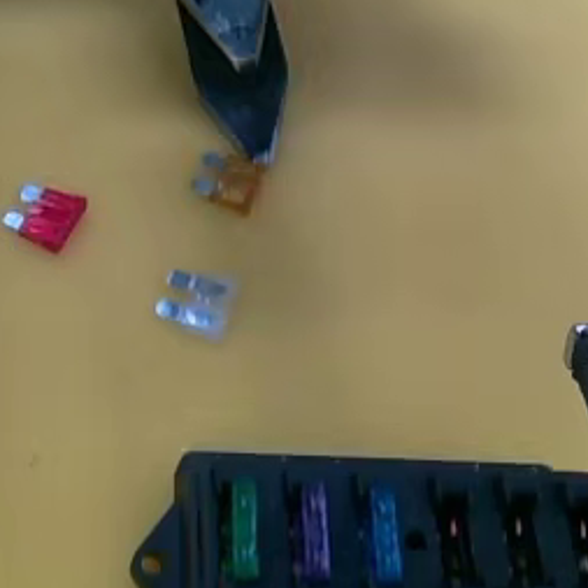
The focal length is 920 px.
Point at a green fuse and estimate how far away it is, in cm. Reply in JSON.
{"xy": [240, 563], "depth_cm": 17.8}
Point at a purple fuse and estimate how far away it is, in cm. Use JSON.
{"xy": [312, 563], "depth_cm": 17.9}
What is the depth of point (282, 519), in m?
0.187
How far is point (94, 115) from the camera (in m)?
0.272
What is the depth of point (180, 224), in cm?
25.7
